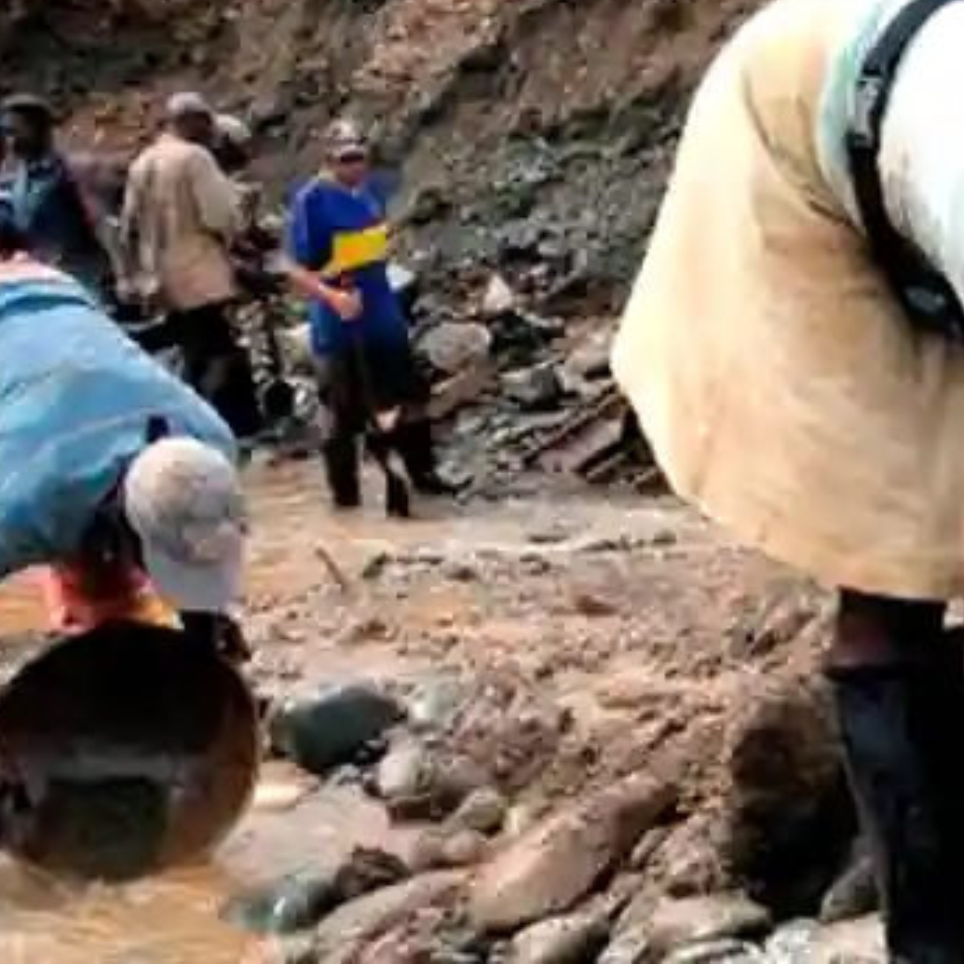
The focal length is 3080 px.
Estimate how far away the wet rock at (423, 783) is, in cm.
557.4
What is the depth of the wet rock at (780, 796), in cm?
453.5
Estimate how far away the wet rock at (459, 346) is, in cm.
1177.0
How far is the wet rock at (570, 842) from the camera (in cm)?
483.2
